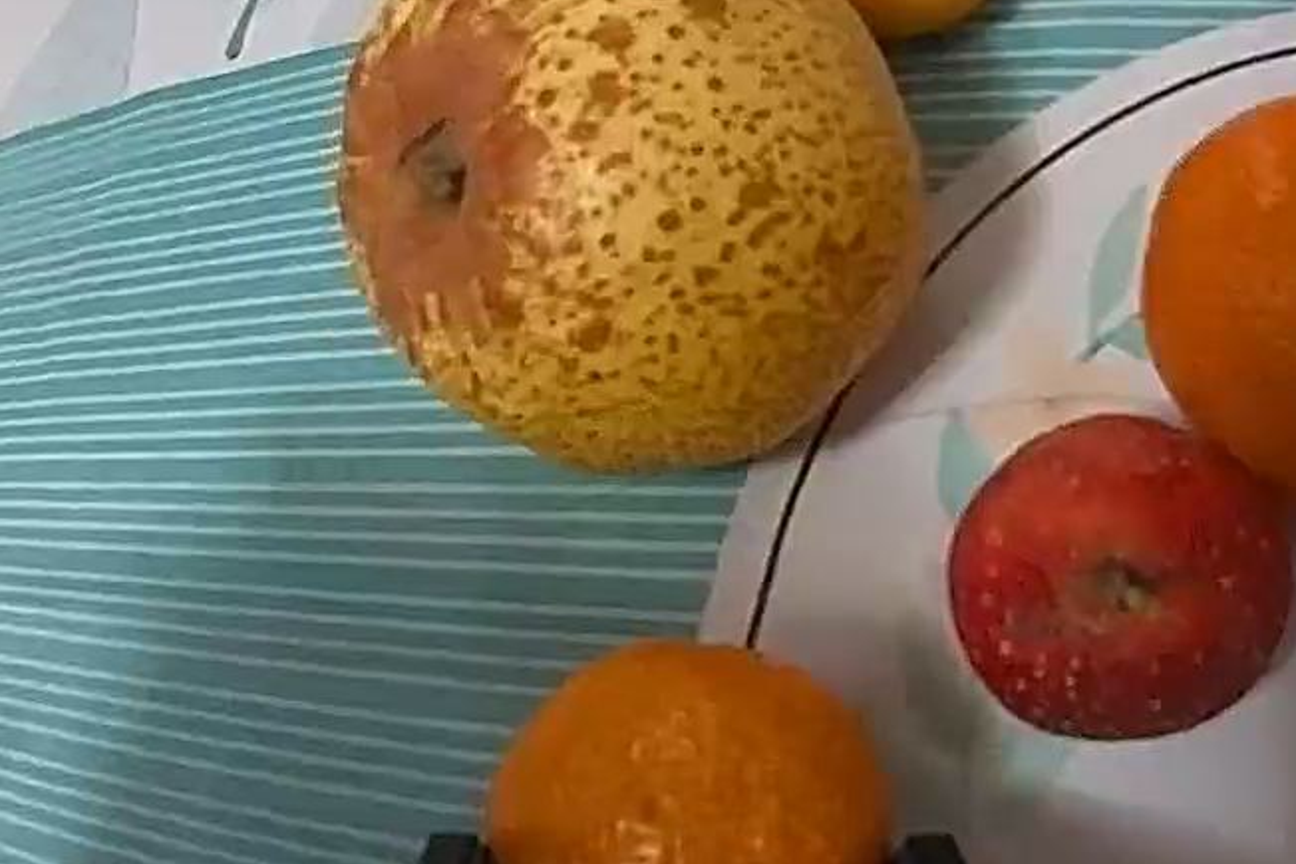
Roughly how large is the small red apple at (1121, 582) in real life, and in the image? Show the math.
Actual size ≈ 3.3 cm
Edges: (1121, 414), (1121, 741)
Apparent size = 741 - 414 = 327 px
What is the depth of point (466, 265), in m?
0.121
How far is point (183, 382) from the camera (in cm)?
20.0
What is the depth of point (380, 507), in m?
0.176
